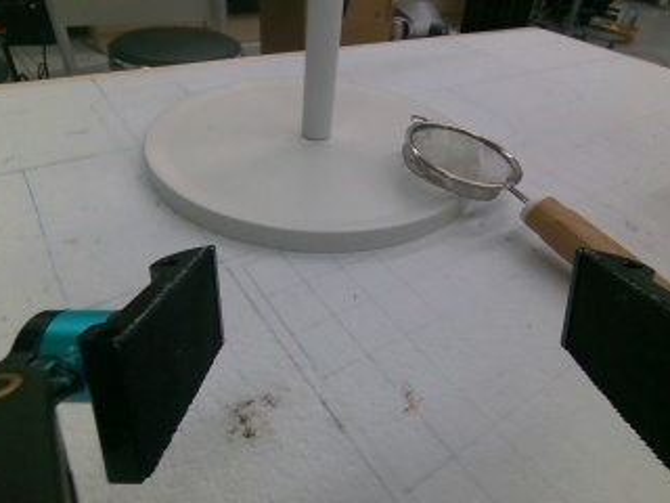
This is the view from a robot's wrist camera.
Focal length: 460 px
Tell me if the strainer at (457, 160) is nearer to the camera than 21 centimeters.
no
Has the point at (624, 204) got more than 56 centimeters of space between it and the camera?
no
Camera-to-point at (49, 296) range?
18.9 centimeters
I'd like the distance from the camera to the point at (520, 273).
22.2 centimeters
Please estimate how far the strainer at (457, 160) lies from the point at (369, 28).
169.4 centimeters
